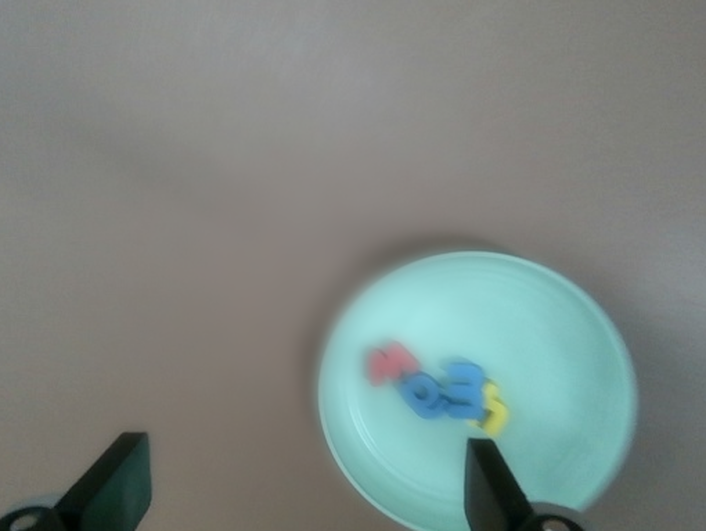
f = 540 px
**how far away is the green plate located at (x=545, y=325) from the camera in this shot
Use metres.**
0.354 m.

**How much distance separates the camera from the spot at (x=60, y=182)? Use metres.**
0.385 m.

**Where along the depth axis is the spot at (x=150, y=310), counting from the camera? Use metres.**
0.395 m.

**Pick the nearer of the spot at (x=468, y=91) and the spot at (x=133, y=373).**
The spot at (x=468, y=91).

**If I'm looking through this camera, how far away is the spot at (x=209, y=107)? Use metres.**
0.363 m.

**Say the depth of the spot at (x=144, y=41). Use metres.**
0.360 m.

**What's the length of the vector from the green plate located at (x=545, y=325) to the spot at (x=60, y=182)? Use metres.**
0.356 m.

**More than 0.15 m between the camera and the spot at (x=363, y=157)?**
Yes.

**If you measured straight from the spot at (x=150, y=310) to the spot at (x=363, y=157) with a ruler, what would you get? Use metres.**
0.193 m.

